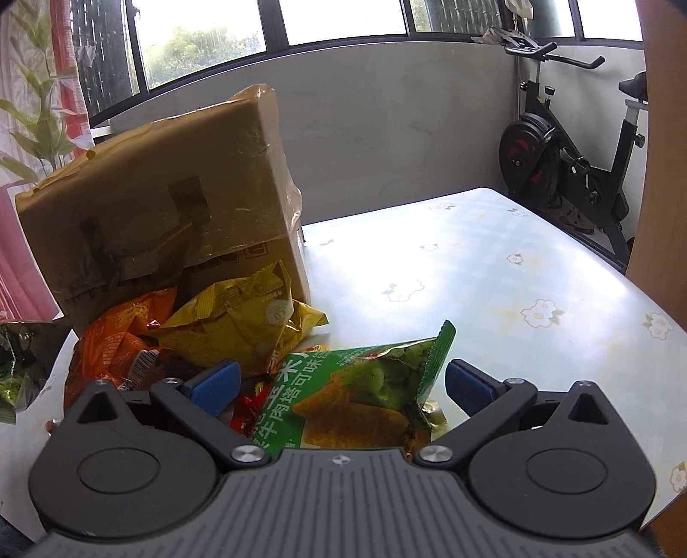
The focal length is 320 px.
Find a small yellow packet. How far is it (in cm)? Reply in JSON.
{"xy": [237, 318], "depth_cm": 20.6}
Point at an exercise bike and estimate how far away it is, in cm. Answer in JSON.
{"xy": [542, 165], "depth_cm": 125.7}
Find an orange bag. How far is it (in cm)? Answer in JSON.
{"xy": [110, 351], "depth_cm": 16.8}
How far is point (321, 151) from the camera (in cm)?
149.7
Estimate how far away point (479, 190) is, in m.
0.564
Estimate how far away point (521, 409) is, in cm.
7.2
